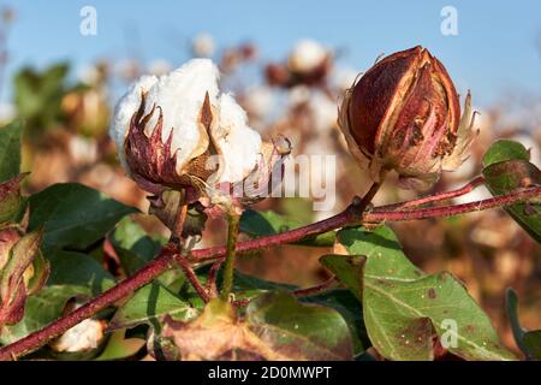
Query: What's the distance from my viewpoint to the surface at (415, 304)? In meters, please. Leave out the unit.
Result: 0.460
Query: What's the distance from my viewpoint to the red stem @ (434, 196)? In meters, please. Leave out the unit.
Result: 0.476
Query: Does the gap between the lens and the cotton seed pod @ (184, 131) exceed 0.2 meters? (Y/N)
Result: Y
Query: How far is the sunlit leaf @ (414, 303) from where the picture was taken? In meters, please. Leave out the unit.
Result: 0.461
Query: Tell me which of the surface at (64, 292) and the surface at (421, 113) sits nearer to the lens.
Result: surface at (421, 113)
